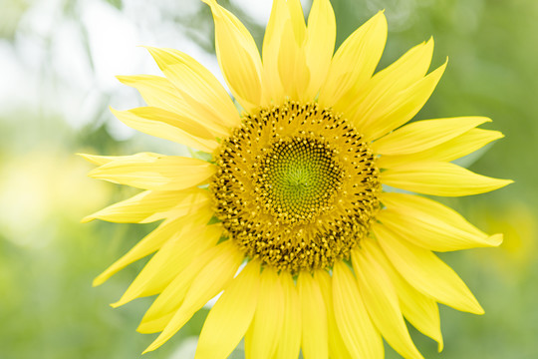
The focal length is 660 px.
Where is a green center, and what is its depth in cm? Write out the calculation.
Position in the image: (299, 178)
Edges: (281, 218), (317, 140)
Size in pixels = √((317 - 281)² + (218 - 140)²) = 86 px
True size ≈ 3.9 cm
Depth = focal length × true size / size in pixels = 660 × 3.9 / 86 = 29.9 cm
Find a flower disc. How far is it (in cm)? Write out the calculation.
Position in the image: (296, 186)
Edges: (240, 127), (352, 246)
Size in pixels = √((352 - 240)² + (246 - 127)²) = 163 px
True size ≈ 7.3 cm
Depth = focal length × true size / size in pixels = 660 × 7.3 / 163 = 29.6 cm
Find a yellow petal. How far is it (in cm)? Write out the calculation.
Position in the image: (439, 179)
Edges: (381, 175), (512, 181)
Size in pixels = √((512 - 381)² + (181 - 175)²) = 131 px
True size ≈ 5.6 cm
Depth = focal length × true size / size in pixels = 660 × 5.6 / 131 = 28.2 cm
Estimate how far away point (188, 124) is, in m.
0.28
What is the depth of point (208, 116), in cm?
28.2
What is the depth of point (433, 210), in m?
0.29
